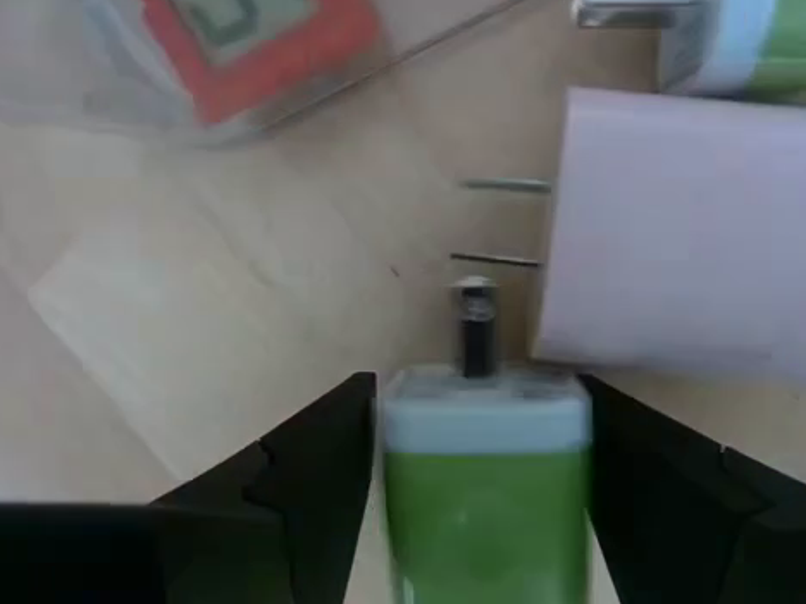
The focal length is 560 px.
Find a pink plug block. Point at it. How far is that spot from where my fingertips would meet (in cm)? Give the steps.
Where the fingertips would meet: at (470, 397), depth ≈ 11.0 cm
Pink plug block: at (706, 234), depth ≈ 7.9 cm
Forward = object depth - fingertip depth = 7.9 - 11.0 = -3.1 cm
Right of the fingertips ≈ 3.1 cm
Down from the fingertips ≈ -2.8 cm
Distance = sqrt(forward^2 + right^2 + down^2) = sqrt((-3.1)^2 + 3.1^2 + (-2.8)^2) = 5.2 cm
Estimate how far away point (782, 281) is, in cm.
8.0
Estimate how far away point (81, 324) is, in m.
0.127
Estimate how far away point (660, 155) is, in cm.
7.7
